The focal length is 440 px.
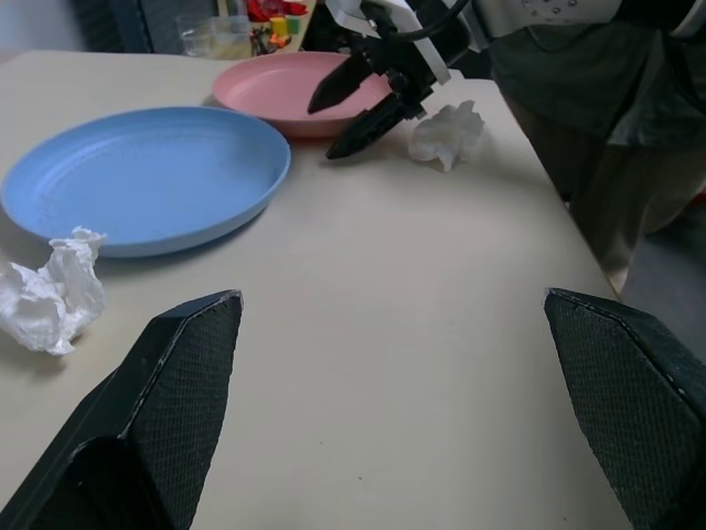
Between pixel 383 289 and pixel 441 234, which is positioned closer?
pixel 383 289

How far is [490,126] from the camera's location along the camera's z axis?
1.441 ft

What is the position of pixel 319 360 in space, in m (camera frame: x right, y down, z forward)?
(-0.018, 0.046, 0.215)

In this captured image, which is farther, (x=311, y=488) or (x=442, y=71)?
(x=442, y=71)

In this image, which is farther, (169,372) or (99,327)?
(99,327)

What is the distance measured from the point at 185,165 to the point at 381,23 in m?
0.185

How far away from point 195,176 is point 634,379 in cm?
32.9

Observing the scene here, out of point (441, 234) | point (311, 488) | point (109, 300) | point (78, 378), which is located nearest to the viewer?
point (311, 488)

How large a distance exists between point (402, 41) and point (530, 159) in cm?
16.0

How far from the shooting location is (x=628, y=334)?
0.232 ft

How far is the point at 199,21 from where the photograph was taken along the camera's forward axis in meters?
0.962

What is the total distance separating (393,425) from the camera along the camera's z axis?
190 mm

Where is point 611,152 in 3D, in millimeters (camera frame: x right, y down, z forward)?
(477, -214, 797)

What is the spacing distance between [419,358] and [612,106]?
26.51 inches

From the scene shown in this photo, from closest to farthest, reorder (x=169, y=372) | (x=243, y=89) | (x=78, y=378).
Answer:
(x=169, y=372) → (x=78, y=378) → (x=243, y=89)

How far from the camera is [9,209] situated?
268mm

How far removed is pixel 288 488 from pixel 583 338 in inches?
5.15

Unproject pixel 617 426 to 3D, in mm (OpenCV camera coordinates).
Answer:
(45, 28, 74)

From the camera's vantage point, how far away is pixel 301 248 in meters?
0.279

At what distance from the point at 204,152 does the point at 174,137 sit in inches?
1.62

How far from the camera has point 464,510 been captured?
6.43 inches

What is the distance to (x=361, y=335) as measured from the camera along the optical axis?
0.747ft

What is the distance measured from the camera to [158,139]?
378mm
